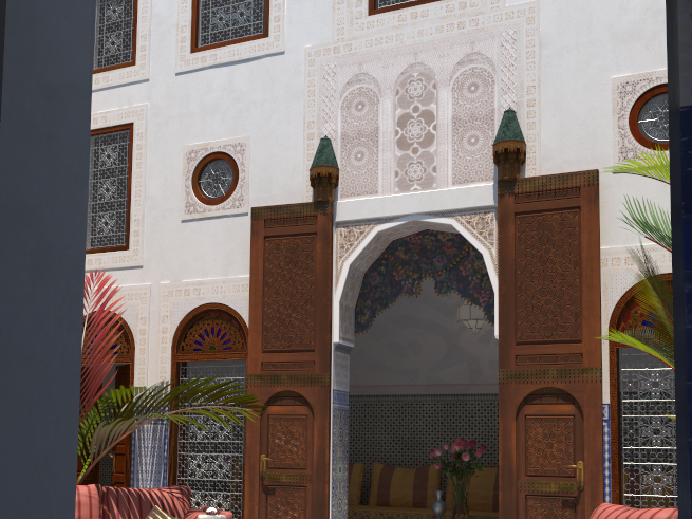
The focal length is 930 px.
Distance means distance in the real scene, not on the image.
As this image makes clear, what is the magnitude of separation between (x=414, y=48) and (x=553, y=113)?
103 centimetres

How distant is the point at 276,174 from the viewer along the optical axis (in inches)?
252

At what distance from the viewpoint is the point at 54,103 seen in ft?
3.47

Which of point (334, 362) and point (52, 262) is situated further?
point (334, 362)

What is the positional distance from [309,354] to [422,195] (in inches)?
48.6

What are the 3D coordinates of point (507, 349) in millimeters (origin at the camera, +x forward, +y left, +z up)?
(5485, -942, -530)

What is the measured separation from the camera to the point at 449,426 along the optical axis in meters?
7.95

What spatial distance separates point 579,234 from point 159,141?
10.3ft

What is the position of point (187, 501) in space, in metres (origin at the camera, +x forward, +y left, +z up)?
(5.40, 0.95, -1.45)

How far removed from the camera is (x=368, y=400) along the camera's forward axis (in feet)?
27.2

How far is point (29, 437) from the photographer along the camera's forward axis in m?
0.96

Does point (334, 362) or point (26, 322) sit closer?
point (26, 322)

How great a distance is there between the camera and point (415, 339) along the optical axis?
27.0ft

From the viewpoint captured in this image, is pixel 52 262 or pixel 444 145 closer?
pixel 52 262

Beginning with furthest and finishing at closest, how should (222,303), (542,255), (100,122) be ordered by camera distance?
(100,122)
(222,303)
(542,255)

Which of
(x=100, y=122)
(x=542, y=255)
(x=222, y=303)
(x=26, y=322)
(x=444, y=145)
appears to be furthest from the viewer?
(x=100, y=122)

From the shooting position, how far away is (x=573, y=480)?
5206 mm

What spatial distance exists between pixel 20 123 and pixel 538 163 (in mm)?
4952

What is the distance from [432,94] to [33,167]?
5.21 m

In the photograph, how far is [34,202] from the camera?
1.01 m

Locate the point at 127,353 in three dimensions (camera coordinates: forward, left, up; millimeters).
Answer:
(6643, 1599, -683)

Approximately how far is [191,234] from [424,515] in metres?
2.84

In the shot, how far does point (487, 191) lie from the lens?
5779 mm
